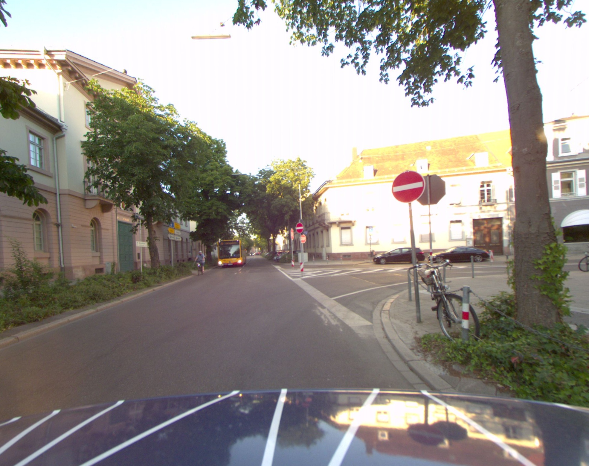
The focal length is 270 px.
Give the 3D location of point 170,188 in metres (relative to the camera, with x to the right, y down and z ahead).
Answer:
(-8.39, -2.97, 18.34)

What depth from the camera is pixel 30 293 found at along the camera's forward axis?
813 cm

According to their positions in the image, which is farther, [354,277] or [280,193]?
[280,193]

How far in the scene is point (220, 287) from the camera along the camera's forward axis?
12.8 meters

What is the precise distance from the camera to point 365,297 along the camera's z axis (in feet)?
28.9

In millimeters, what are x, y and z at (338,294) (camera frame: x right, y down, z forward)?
(1542, 2173, 9484)

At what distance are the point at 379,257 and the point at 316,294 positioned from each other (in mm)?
17033

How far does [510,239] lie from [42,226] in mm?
36574

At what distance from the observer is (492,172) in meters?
27.3

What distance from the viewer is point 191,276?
20.1 m

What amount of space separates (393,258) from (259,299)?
60.6 feet

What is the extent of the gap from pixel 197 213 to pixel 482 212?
2891 centimetres

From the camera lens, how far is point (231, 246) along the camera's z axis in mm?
28825

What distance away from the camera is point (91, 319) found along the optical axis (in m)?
7.48

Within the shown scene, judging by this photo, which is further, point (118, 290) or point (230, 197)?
point (230, 197)

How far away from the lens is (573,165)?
25.7 meters

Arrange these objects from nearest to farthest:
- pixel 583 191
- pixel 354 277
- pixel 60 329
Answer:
1. pixel 60 329
2. pixel 354 277
3. pixel 583 191

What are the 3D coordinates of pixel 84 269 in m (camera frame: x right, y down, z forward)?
(-13.51, 2.37, 16.87)

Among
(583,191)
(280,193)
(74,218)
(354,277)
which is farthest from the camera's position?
(280,193)

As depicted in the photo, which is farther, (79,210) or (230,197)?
(230,197)

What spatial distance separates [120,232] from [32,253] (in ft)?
32.3

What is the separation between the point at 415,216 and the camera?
28.7m

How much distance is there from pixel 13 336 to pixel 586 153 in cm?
3867
